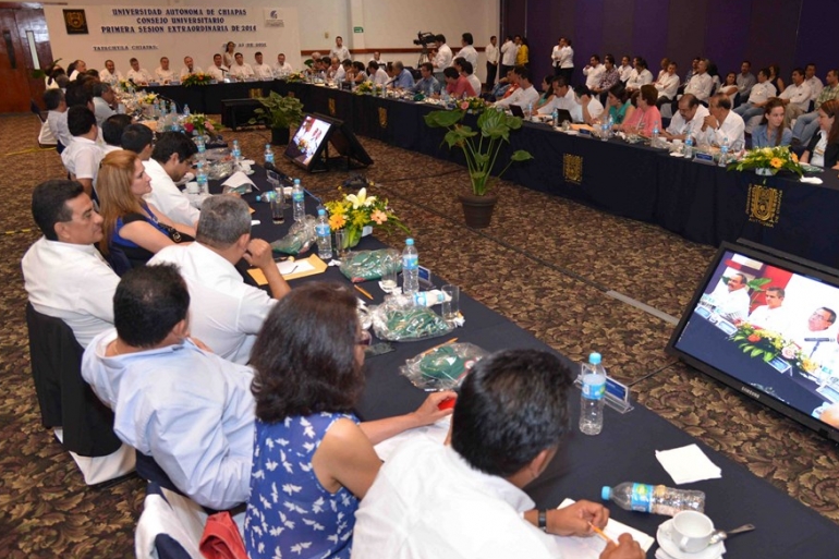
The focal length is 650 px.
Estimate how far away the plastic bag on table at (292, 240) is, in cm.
349.1
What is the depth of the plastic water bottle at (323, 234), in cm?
338.3
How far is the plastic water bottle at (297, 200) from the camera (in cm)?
402.7
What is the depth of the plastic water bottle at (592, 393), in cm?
201.2
